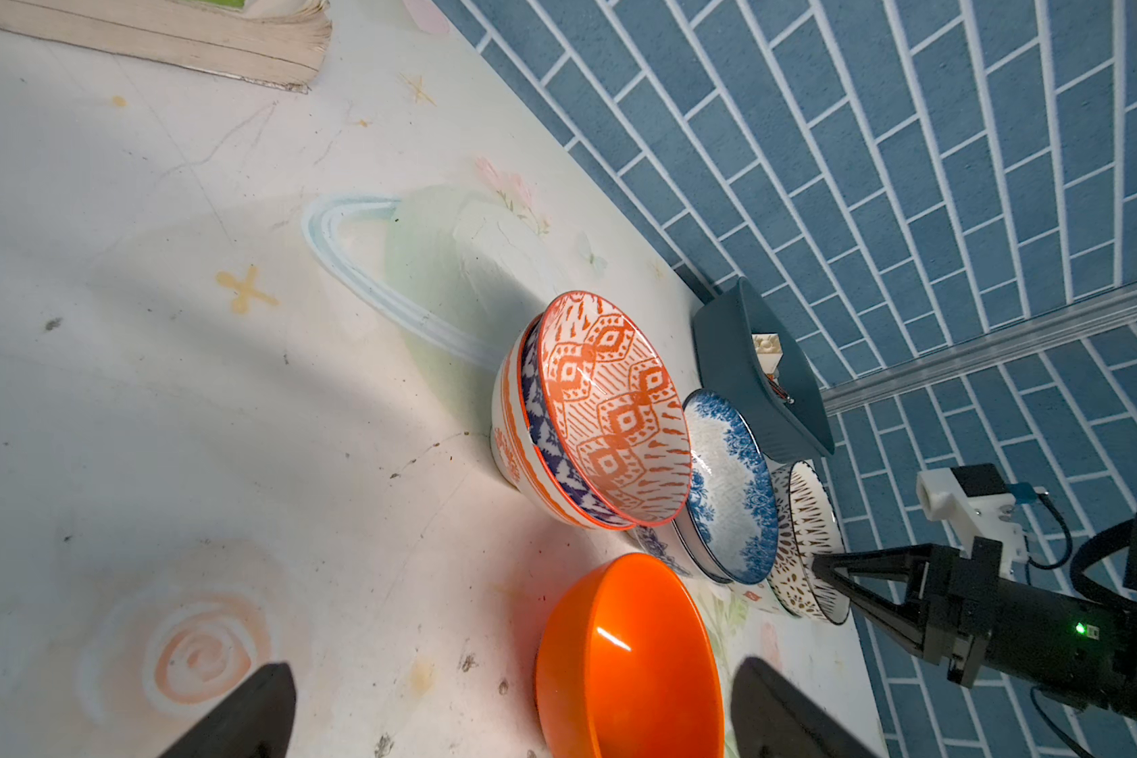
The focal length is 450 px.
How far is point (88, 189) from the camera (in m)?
0.17
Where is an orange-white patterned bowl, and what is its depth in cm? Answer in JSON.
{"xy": [608, 386], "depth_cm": 28.0}
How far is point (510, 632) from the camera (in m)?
0.23
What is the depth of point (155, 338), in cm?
16.6
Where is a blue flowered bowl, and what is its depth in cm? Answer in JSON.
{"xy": [729, 501], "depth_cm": 32.3}
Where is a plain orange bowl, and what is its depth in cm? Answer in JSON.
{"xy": [626, 675], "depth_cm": 25.7}
